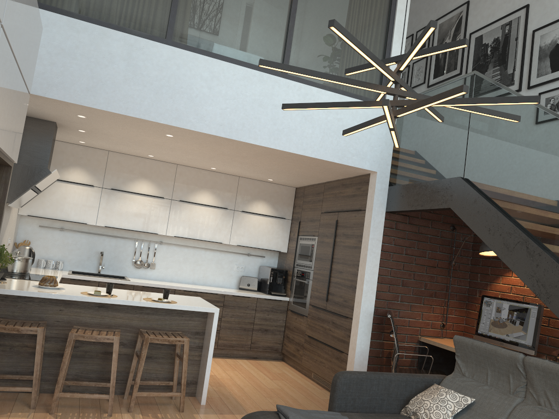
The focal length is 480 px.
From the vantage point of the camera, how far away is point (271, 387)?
5149 mm

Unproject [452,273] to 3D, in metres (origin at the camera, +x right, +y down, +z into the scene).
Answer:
(1.92, 0.71, 5.38)

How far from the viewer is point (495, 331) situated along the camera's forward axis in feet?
15.7

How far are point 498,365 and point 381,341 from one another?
1.78 metres

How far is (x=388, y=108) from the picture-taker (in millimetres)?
1792

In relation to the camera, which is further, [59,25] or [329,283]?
[329,283]

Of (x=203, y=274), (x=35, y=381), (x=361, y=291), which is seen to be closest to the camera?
(x=35, y=381)

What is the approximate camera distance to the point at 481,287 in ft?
17.3

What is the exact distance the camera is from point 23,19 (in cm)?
213

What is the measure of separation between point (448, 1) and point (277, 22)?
10.4 feet

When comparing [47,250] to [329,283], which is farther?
[47,250]

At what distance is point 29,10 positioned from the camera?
2217mm

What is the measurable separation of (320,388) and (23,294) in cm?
322

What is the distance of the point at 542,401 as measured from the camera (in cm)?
297

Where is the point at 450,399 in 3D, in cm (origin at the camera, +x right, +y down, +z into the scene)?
(116, 129, 330)

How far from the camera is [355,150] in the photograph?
4964 mm

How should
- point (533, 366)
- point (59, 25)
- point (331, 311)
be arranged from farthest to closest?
point (331, 311) > point (59, 25) > point (533, 366)

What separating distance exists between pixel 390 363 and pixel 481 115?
2.63 meters

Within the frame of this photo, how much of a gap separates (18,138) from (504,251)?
327 centimetres

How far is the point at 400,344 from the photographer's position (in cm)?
499

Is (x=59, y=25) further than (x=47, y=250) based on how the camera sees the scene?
No

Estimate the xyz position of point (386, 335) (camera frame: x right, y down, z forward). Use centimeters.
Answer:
(111, 131, 503)

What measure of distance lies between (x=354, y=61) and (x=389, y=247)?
6.50ft
